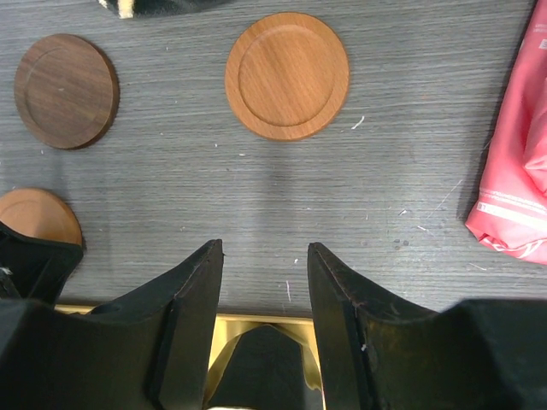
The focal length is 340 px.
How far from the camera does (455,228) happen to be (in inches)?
9.42

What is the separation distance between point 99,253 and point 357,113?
23.6 centimetres

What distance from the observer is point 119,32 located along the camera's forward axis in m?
0.259

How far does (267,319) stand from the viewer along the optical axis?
0.838 ft

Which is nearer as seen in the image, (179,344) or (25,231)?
(179,344)

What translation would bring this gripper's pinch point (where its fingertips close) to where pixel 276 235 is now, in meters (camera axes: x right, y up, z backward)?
(0.008, -0.003, -0.109)

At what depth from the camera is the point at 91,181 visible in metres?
0.276

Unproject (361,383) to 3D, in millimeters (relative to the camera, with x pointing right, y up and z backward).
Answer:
(19, -35, -67)

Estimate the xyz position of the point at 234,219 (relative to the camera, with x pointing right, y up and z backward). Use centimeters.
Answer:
(-2.7, -0.8, -26.2)

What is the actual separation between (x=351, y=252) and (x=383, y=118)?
100 mm

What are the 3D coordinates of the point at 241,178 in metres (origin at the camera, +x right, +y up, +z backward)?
(-0.021, 0.023, -0.258)

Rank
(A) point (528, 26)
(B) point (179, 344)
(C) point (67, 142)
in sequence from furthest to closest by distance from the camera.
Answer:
(C) point (67, 142) > (A) point (528, 26) > (B) point (179, 344)

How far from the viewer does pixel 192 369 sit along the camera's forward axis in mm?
93

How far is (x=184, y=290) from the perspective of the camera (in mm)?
89

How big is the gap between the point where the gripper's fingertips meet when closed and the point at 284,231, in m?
0.109

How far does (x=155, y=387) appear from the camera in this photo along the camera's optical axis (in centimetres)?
6.9

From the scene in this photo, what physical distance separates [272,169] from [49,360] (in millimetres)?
222

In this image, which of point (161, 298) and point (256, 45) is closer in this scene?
point (161, 298)

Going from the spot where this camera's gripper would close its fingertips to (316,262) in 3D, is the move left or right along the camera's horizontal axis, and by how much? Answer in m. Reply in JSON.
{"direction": "right", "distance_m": 0.019}

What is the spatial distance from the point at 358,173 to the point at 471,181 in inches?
3.07

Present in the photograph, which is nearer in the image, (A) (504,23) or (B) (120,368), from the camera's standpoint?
(B) (120,368)

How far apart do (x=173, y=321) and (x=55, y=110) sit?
0.266 metres

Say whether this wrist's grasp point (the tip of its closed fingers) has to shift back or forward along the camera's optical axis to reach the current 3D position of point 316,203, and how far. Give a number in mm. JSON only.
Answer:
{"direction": "forward", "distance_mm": 102}

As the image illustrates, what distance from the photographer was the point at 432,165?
23.7 cm

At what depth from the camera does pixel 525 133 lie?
0.199 m

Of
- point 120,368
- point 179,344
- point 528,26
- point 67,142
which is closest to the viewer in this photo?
point 120,368

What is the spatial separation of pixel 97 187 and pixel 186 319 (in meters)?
0.230
